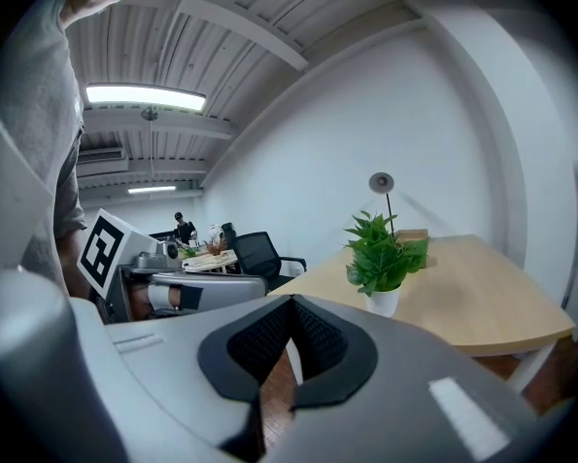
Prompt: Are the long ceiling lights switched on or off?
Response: The ceiling lights are switched on.

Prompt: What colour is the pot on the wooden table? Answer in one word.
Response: White

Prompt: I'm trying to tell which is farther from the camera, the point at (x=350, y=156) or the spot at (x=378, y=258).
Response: the point at (x=350, y=156)

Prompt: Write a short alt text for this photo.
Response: A wide-angle view past a gripper shows a leafy potted plant on a light wooden table in a bright room.

